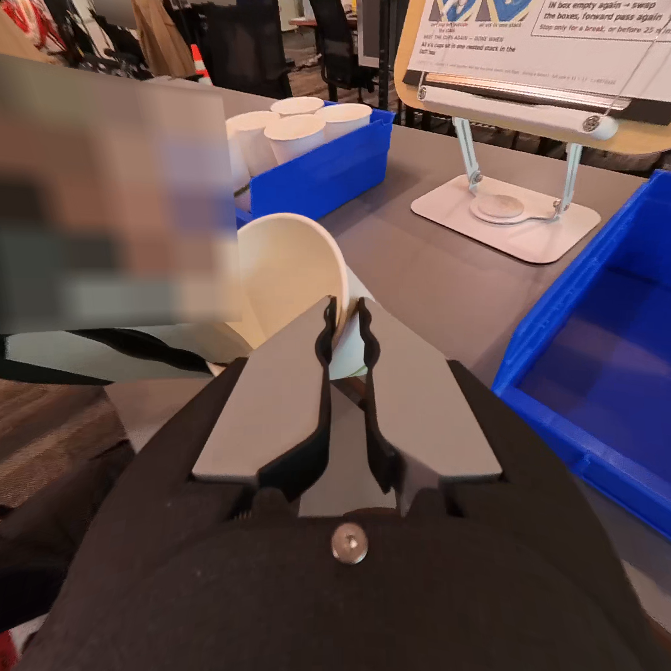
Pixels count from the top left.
Of the spot at pixel (420,438) and the spot at pixel (65,500), the shallower in depth is the spot at pixel (420,438).
The distance from the camera to the spot at pixel (313,26) is 2597 mm.
Of the two, the spot at pixel (251,469) and the spot at pixel (68,7), the farther is the spot at pixel (68,7).
